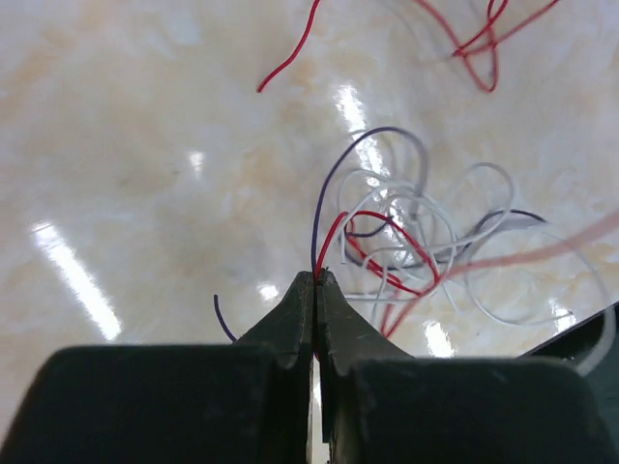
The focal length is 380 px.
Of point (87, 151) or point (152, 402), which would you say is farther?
point (87, 151)

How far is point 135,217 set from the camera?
0.17m

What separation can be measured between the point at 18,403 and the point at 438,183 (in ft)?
0.78

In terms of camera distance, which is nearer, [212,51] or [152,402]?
[152,402]

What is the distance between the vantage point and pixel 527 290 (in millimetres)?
234

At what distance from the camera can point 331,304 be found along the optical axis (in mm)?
106

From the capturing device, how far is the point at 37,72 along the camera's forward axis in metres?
0.15

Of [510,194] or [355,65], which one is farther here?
[510,194]

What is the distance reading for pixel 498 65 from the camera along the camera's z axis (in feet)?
0.64

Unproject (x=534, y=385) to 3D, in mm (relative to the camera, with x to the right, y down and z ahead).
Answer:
(19, 13, 31)

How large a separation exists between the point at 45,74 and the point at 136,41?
1.54 inches

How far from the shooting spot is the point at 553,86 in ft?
0.68

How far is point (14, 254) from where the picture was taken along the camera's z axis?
16.6 cm

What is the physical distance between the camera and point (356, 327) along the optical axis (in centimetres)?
8.9

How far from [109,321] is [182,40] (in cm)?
13.5

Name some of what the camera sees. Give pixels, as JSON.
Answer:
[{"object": "cables", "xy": [416, 232]}]

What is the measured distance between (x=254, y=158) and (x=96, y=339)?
11.7 centimetres

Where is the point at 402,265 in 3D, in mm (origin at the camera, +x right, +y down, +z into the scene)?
(49, 18, 210)
